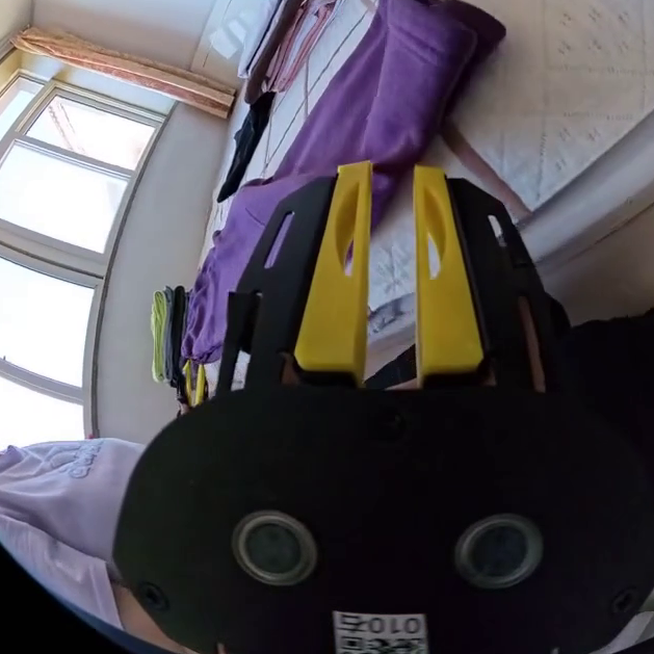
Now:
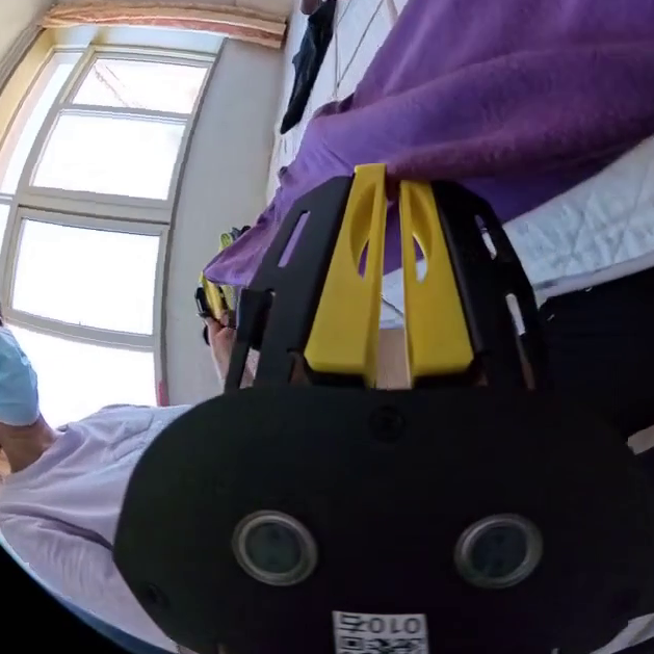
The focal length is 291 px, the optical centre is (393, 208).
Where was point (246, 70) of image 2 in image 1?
[193, 135]
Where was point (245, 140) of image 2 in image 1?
[185, 205]
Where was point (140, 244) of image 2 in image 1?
[75, 294]
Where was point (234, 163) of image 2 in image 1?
[172, 226]
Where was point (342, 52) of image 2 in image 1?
[273, 138]
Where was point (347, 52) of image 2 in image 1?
[276, 139]
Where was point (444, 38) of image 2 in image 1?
[323, 148]
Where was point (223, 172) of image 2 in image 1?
[160, 233]
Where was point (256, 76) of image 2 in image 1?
[201, 143]
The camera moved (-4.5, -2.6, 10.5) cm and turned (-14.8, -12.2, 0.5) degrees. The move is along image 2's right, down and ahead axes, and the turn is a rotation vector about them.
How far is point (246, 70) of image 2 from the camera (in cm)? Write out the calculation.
Same point in image 1: (193, 135)
Lens distortion: too large to triangulate
Estimated depth ≈ 176.1 cm
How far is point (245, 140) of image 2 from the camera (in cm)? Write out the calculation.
Same point in image 1: (185, 205)
Lens distortion: too large to triangulate
Estimated depth ≈ 158.7 cm
